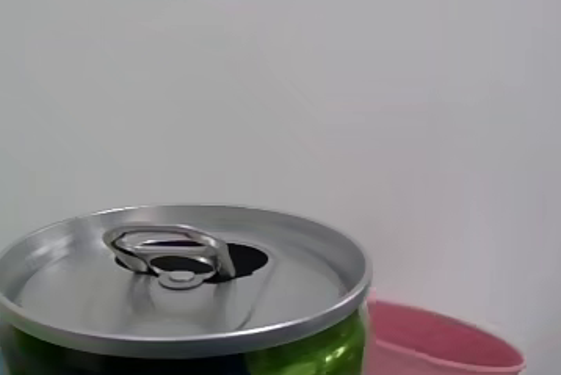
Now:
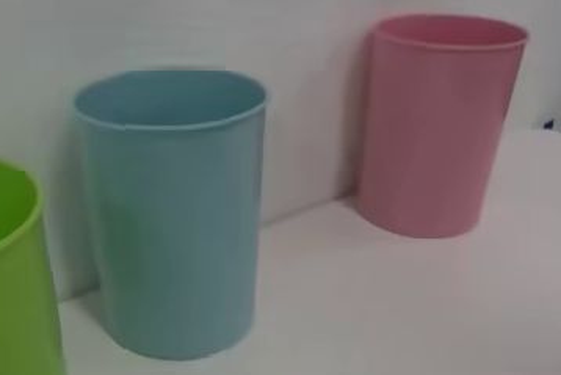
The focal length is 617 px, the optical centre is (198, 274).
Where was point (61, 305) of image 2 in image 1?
out of view
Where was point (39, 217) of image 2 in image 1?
out of view
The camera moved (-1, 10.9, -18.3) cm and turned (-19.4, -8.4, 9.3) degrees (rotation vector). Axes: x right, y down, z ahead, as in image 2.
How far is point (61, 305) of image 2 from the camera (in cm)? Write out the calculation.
Match in image 1: out of view, so can't triangulate
Depth by eye ≈ 65.0 cm
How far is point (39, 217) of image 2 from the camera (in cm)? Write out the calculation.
Match in image 1: out of view, so can't triangulate
Depth by eye ≈ 33.9 cm
